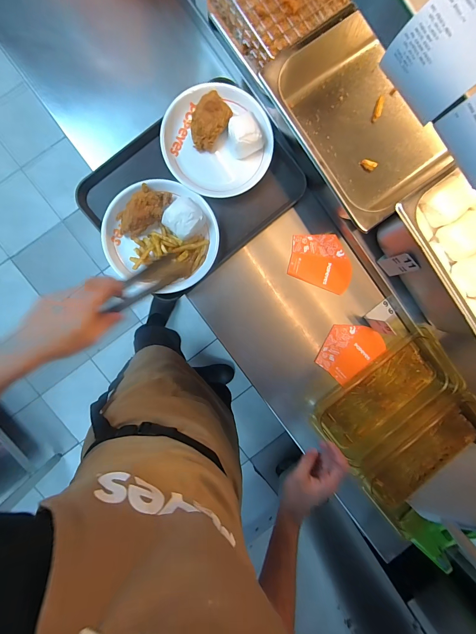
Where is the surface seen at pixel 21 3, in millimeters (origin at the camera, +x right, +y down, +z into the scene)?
(-473, -685, 637)

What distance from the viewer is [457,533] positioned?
0.561 meters

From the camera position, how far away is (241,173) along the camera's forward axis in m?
0.604

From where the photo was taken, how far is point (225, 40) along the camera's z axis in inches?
22.21

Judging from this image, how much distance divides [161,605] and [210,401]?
1.724 feet

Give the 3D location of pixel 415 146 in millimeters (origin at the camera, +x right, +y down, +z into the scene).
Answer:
(367, -353, 602)

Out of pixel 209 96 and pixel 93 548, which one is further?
pixel 209 96

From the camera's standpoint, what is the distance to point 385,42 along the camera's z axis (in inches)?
10.88

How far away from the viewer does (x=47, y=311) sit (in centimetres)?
34.2

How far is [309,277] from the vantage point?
64.9cm

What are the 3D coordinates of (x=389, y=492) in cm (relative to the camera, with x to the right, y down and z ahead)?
(34.0, 39.5, 65.4)

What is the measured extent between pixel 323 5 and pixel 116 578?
2.980ft

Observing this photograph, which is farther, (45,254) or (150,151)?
(45,254)

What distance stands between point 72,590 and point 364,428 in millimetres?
622

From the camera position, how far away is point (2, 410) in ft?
4.217

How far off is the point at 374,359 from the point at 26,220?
151.1cm

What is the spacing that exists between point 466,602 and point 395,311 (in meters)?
0.628

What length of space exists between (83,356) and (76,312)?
1176 mm

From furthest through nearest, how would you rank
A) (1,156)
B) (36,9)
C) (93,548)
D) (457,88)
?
1. (1,156)
2. (36,9)
3. (457,88)
4. (93,548)

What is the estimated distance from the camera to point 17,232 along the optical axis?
1313 mm

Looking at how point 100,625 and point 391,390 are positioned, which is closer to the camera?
point 100,625

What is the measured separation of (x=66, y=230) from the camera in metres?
1.333

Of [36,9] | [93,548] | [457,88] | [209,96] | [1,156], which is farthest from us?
[1,156]
